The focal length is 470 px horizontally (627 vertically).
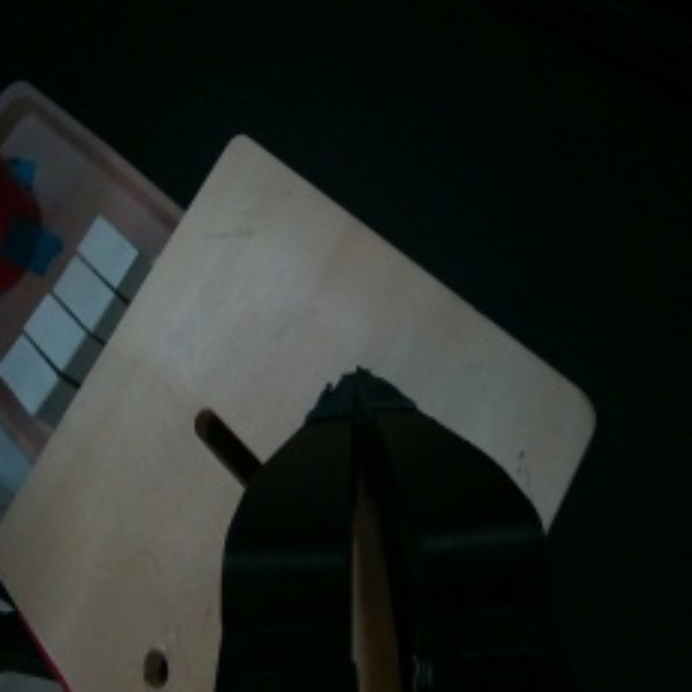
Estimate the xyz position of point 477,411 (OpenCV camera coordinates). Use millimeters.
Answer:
(38, 14, 135)

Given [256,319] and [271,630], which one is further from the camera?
[256,319]

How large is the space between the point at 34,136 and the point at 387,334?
34.6 centimetres

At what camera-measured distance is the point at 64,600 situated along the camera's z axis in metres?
0.148

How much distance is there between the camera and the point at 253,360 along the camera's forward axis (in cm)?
15.2

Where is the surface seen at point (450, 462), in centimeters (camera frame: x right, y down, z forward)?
(2.0, 1.7, 9.0)

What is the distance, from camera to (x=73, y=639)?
145 millimetres

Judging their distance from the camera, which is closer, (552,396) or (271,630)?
(271,630)

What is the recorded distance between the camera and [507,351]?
0.451ft

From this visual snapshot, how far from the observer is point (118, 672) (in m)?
0.140

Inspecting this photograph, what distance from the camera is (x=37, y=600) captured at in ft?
0.492

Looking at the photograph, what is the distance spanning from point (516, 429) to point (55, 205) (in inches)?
13.21

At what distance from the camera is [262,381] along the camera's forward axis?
150 millimetres

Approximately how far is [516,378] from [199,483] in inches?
3.91

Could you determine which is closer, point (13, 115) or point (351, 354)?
point (351, 354)

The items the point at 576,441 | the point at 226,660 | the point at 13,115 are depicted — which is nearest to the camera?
the point at 226,660

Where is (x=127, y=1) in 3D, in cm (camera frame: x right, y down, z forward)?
(-17.7, -20.9, 37.2)

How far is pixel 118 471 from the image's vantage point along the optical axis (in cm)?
15.4

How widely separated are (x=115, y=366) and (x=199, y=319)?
0.109 ft

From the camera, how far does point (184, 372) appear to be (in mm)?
156

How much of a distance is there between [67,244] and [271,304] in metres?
0.239

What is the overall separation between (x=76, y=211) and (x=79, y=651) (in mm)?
253

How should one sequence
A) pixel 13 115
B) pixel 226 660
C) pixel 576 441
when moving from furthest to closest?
pixel 13 115 → pixel 576 441 → pixel 226 660
